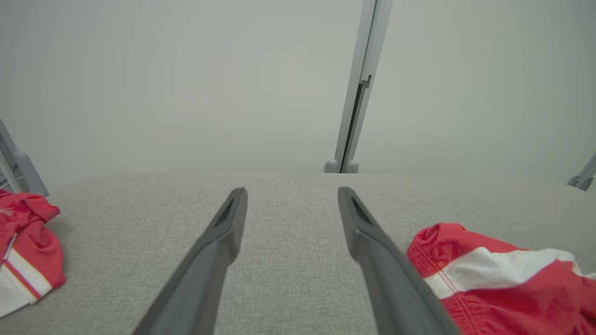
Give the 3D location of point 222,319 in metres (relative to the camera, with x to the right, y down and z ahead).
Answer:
(-0.061, 0.114, 0.181)

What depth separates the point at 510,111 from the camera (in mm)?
719

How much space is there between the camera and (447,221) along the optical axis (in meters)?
0.318

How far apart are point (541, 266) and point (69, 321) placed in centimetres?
38.7

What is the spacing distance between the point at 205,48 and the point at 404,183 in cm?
56.4

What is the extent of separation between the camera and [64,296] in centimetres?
18.9

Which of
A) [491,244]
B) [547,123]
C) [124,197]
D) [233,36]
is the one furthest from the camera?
[547,123]

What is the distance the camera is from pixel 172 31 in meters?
0.535

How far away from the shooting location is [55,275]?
195 millimetres

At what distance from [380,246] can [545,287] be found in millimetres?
197

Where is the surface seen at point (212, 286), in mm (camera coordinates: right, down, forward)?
(-25, 31, 65)

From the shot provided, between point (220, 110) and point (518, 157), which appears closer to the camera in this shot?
point (220, 110)

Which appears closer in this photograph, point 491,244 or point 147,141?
point 491,244

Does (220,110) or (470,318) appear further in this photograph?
(220,110)

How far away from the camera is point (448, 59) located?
0.623 metres

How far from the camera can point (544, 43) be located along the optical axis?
0.611 m

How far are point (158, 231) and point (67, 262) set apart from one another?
8.6cm

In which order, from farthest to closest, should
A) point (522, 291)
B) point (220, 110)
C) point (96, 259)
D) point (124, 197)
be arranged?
point (220, 110)
point (124, 197)
point (96, 259)
point (522, 291)

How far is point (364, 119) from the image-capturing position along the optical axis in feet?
2.297

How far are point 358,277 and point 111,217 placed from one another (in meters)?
0.302

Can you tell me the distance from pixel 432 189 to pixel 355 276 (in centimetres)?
26.8

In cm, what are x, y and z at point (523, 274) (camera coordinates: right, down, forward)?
(18.0, 7.7, 17.4)

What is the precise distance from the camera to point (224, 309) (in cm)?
18.9
